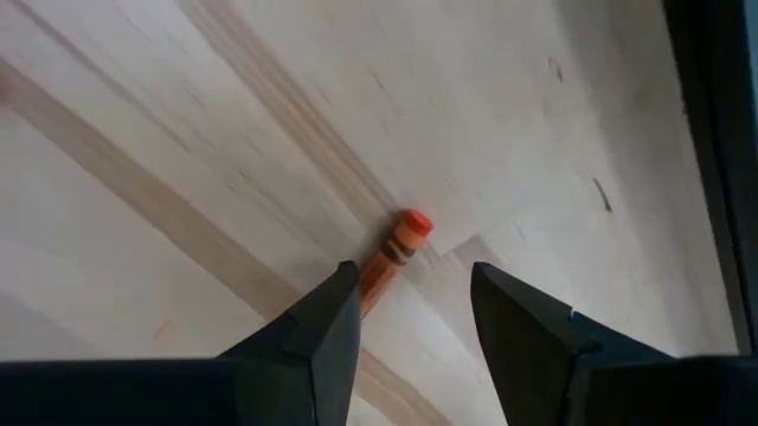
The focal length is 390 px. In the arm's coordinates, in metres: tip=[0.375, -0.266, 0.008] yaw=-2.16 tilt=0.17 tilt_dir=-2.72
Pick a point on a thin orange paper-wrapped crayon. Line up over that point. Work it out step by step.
Thin orange paper-wrapped crayon: at (406, 238)
Going straight down, the gripper lands at: (416, 258)
Offset right in the picture ≈ -0.004 m
Offset up in the picture ≈ 0.009 m
Picture right, in the arm's axes = (cos(yaw), sin(yaw)) = (cos(-2.16), sin(-2.16)) = (-0.556, -0.831)
Picture up, in the arm's axes = (-sin(yaw), cos(yaw)) = (0.831, -0.556)
Move = offset right × picture right + offset up × picture up = -0.004 × (-0.556, -0.831) + 0.009 × (0.831, -0.556) = (0.010, -0.002) m
Target = tip + move = (0.375, -0.266) + (0.010, -0.002) = (0.385, -0.268) m
Length of the move = √(0.010² + (-0.002)²) = 0.010 m
Lined up before the move (within 0.02 m)? 0.010 < 0.02, so yes
